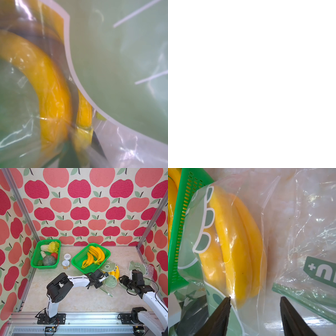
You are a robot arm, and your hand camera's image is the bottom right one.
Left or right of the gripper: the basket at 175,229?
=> left
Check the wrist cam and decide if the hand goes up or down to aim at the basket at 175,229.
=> up
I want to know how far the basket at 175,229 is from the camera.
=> 199 millimeters
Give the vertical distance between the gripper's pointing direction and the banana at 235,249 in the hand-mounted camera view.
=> up 40 millimeters
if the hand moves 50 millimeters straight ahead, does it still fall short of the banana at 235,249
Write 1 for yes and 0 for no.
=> 0
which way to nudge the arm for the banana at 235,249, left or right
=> left
